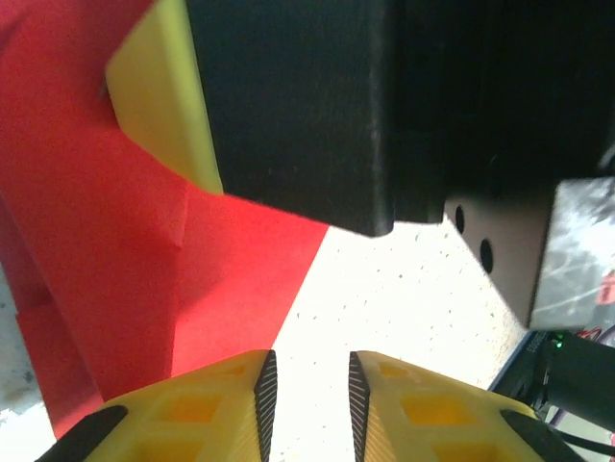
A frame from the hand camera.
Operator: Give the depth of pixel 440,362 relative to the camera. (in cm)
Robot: 22.1 cm
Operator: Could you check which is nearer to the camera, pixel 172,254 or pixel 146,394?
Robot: pixel 146,394
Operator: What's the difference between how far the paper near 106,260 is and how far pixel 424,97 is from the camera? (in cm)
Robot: 2.9 cm
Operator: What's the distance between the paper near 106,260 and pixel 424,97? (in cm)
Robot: 8.6 cm
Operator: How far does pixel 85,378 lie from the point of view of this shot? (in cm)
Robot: 9.8 cm
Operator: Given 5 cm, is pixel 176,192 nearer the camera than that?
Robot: no
